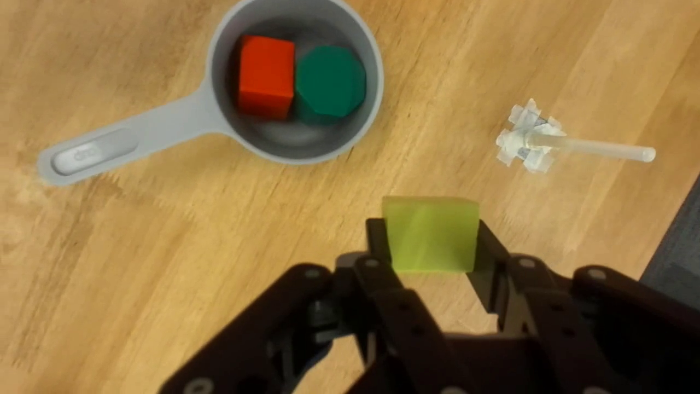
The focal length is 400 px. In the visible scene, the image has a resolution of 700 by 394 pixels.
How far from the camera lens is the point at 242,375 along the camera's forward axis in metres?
0.082

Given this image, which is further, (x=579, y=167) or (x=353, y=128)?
(x=579, y=167)

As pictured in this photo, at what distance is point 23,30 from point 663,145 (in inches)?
17.12

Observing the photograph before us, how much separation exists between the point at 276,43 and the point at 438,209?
129mm

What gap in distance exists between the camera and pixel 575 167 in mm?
300

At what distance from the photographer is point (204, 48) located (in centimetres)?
24.1

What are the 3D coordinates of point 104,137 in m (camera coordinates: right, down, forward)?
(-0.116, -0.029, 0.188)

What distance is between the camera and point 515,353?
9.1 cm

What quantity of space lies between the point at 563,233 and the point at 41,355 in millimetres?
366

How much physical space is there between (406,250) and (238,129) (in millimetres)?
110

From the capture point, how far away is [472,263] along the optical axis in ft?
0.519

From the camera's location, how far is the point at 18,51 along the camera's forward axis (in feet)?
0.734

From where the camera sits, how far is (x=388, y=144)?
10.67 inches

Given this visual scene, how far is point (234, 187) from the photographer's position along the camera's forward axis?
0.842 ft

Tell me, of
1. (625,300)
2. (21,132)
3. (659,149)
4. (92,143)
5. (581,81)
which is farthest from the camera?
(659,149)

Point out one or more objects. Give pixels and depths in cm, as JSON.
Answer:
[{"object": "grey pot", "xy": [295, 134], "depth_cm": 25.7}, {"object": "desk", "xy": [163, 273], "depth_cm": 25.6}]

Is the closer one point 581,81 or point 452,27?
point 452,27

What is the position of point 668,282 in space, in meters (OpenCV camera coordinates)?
(0.967, 0.253, 1.230)
